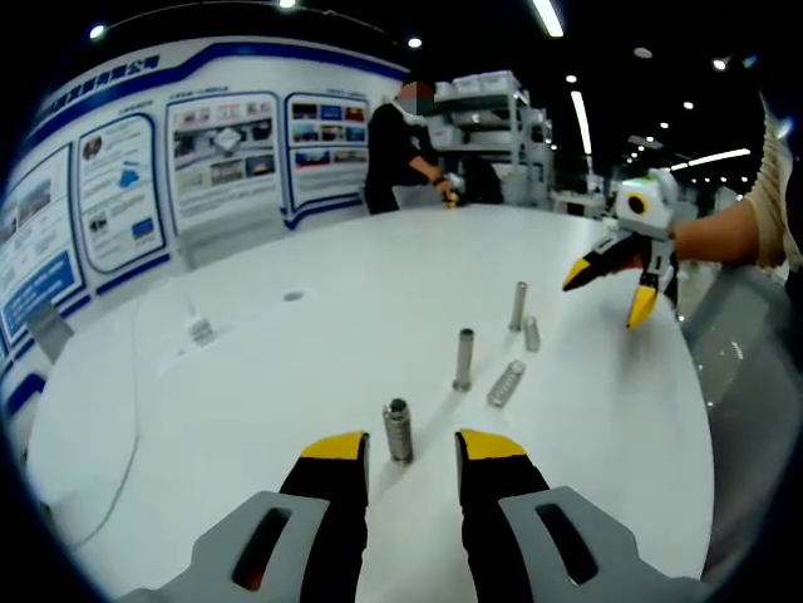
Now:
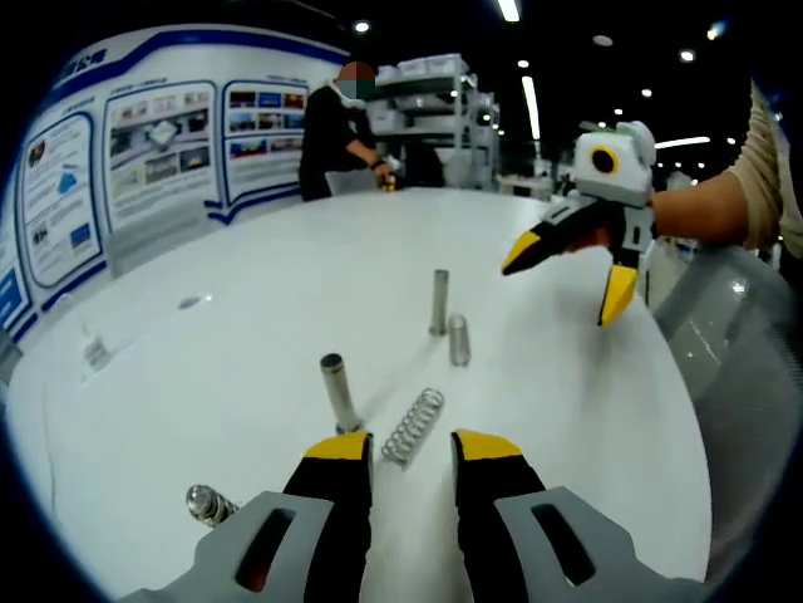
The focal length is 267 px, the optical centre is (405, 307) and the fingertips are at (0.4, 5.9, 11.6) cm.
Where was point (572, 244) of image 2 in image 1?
[614, 268]
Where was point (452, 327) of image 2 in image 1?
[526, 324]
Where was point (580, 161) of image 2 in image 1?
[624, 204]
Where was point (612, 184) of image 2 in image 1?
[643, 222]
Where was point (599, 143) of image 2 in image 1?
[633, 191]
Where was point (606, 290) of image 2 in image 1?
[633, 304]
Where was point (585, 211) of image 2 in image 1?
[623, 243]
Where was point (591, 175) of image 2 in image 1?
[628, 214]
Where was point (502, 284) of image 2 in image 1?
[561, 295]
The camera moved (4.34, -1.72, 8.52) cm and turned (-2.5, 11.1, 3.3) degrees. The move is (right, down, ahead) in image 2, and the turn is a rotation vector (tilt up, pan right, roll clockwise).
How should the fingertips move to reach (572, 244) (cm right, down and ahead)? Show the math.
In image 1: (614, 268)
Lens distortion: too large to triangulate
Estimated depth ≈ 22.8 cm
Right of the camera ≈ 17.0 cm
Down from the camera ≈ -6.4 cm
Offset = (right, down, depth) - fingertips = (17.0, -6.4, 22.8) - (0.4, 5.9, 11.6) = (16.6, -12.3, 11.2) cm
Between the fingers? no
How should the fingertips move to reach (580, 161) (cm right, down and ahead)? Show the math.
In image 1: (624, 204)
Lens distortion: too large to triangulate
Estimated depth ≈ 18.1 cm
Right of the camera ≈ 16.2 cm
Down from the camera ≈ -13.5 cm
Offset = (right, down, depth) - fingertips = (16.2, -13.5, 18.1) - (0.4, 5.9, 11.6) = (15.8, -19.4, 6.5) cm
Between the fingers? no
